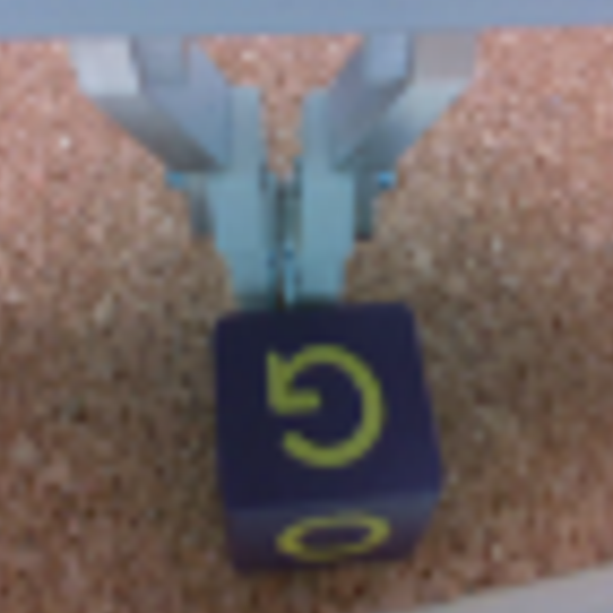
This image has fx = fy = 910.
Estimate the distance from the camera to the purple block near <323, 427>. 15.1 centimeters.
What's the distance from my viewpoint to the spot at <21, 505>? 17.5 centimeters.
What's the camera's distance to the spot at <479, 289>? 20.4 centimeters.
Could you estimate how far the spot at <12, 410> is from the camera? 18.5 centimeters.
Guess how far the spot at <185, 470> is from the lens. 18.0 centimeters.
Depth to the spot at <185, 436>, please. 18.3 centimeters.
Need depth of the spot at <82, 220> from the camera. 21.0 centimeters.
The spot at <539, 133> — depth? 22.9 centimeters.
